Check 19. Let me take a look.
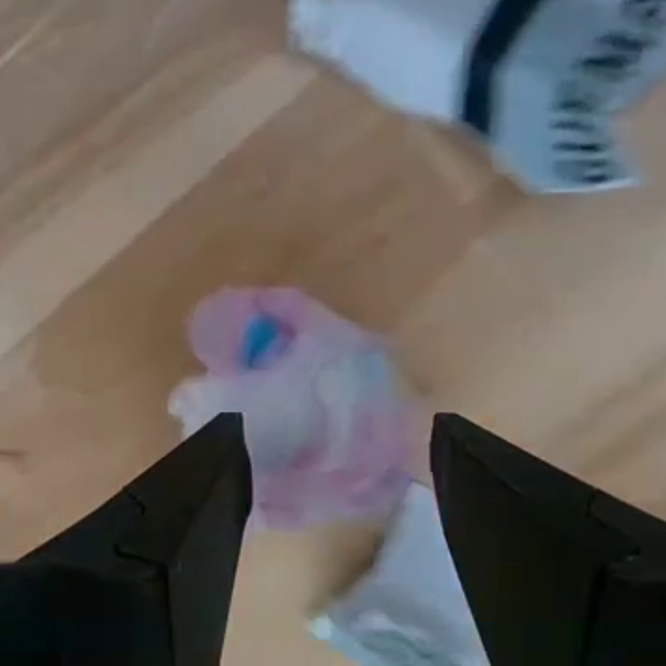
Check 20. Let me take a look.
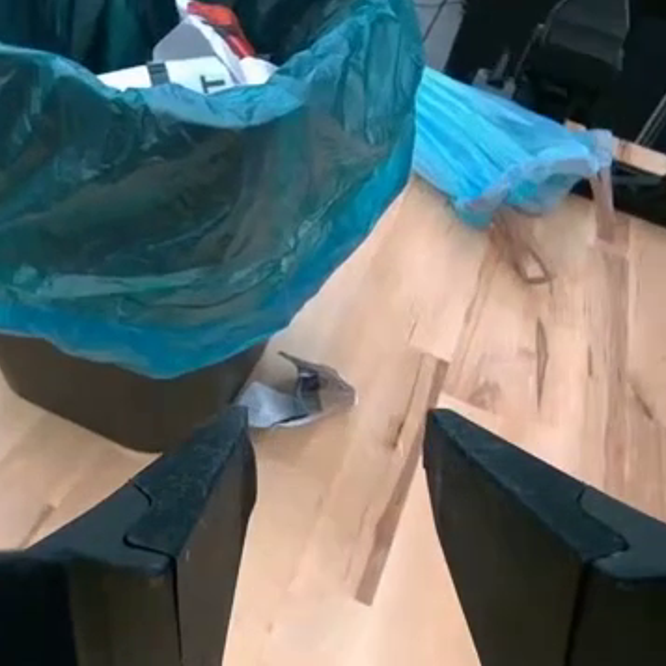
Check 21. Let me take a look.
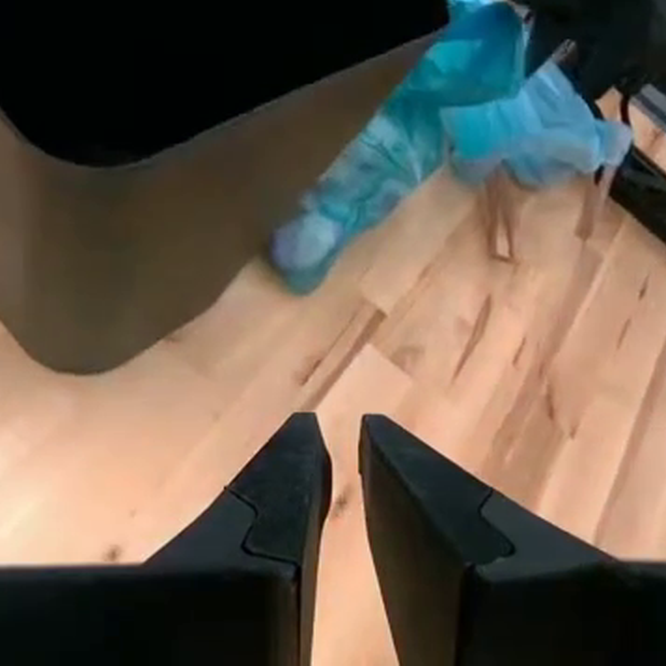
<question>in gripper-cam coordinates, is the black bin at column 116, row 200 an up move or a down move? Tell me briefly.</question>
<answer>Go up to aim at the black bin at column 116, row 200.</answer>
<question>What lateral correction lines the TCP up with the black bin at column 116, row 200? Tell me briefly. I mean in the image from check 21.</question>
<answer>Roughly 2.4 in left.</answer>
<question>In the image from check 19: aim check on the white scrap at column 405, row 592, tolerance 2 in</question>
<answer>no</answer>
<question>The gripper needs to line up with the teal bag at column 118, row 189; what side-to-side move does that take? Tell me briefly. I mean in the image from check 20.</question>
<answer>It comes to 2.5 in left.</answer>
